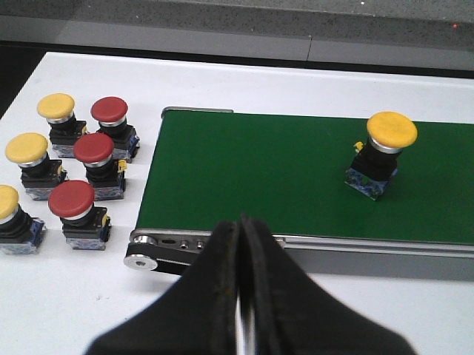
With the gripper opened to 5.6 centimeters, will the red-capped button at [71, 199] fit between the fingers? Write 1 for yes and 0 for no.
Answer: 1
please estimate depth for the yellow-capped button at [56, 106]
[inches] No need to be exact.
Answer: Close to 15 inches.
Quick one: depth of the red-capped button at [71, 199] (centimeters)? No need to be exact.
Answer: 32 centimeters from the camera.
